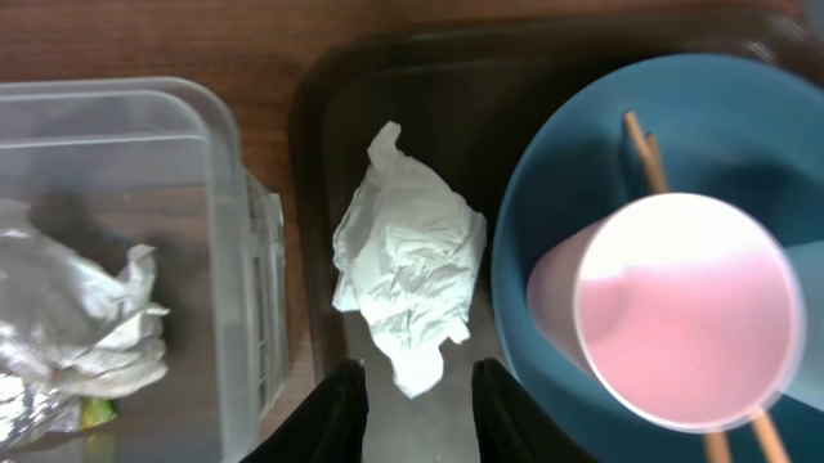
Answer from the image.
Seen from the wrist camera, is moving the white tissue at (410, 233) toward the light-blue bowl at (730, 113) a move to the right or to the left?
right

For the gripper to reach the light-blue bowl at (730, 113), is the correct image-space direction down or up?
up

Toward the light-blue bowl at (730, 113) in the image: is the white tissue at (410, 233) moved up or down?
up

